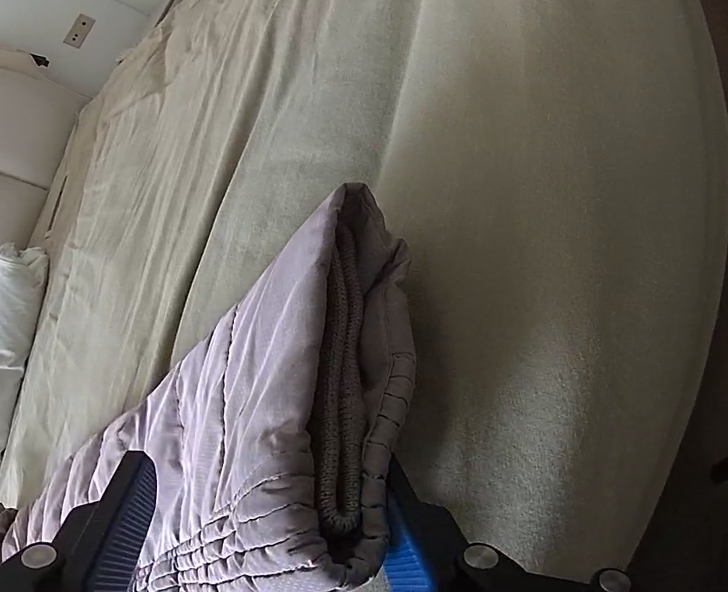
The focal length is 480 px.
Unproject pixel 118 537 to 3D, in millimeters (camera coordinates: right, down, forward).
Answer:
(-47, 48, 78)

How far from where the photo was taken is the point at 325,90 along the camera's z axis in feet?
0.850

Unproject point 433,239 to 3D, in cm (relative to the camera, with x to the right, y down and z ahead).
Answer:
(2.6, -2.1, 17.6)

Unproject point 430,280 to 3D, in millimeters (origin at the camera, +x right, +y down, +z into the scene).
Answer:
(24, -6, 171)

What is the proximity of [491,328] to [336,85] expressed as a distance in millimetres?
173

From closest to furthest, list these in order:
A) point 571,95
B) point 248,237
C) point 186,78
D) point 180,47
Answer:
1. point 571,95
2. point 248,237
3. point 186,78
4. point 180,47

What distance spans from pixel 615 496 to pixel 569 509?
13mm

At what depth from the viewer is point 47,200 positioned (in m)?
1.423

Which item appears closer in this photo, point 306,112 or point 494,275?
point 494,275

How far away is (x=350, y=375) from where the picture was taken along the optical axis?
115mm

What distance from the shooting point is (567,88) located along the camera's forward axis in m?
0.152

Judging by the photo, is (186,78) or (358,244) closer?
(358,244)

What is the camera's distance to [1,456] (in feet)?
2.694

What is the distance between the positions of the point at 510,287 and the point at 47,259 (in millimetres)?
1071

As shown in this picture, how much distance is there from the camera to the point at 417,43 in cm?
21.3

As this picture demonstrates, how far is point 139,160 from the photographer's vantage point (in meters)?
0.526

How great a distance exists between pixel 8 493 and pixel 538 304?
3.052 ft

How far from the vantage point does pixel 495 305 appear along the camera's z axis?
0.149 m

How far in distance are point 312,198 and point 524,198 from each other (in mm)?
112

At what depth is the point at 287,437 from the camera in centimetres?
10.1

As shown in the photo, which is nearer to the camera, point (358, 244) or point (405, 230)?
point (358, 244)

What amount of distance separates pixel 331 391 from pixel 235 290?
154 mm

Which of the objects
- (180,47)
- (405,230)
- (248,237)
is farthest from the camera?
(180,47)
